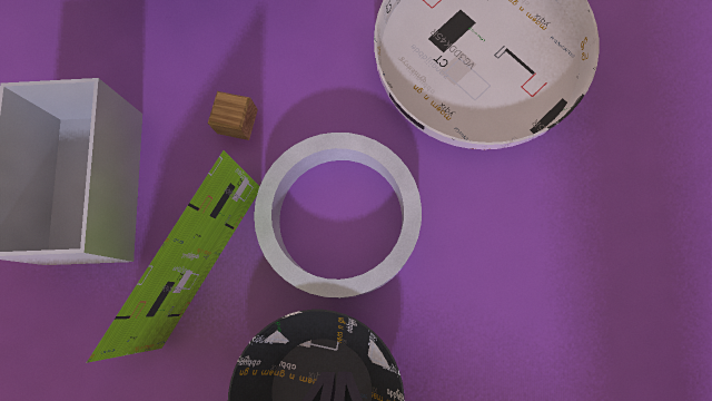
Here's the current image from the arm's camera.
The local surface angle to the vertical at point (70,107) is 0°.
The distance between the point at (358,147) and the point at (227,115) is 8.3 cm.
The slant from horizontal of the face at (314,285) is 0°.
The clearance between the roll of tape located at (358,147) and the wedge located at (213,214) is 0.6 cm.
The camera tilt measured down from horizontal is 78°.
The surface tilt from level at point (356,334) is 59°.
